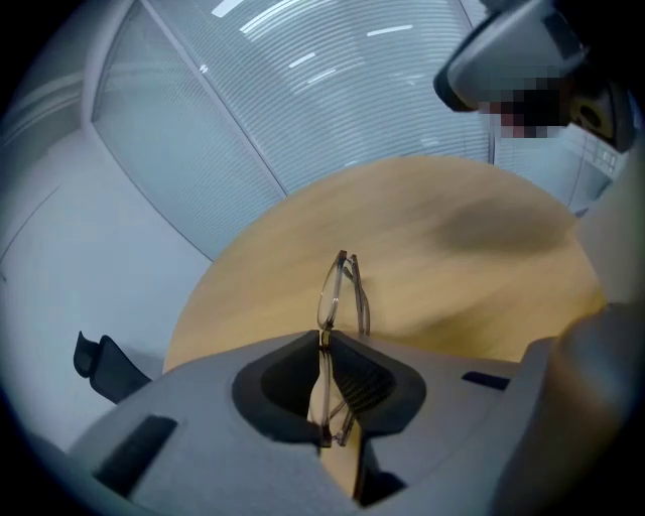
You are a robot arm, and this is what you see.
(1) Need depth of the surface at (229,209) from the camera. I need it in cm.
Solution: about 84.0 cm
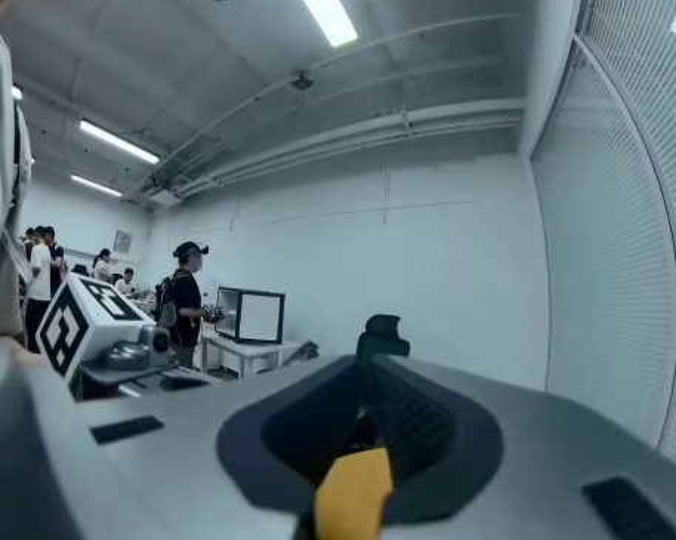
(2) Need depth of the surface at (485,207) from the camera. I need it in cm.
Solution: about 163.2 cm
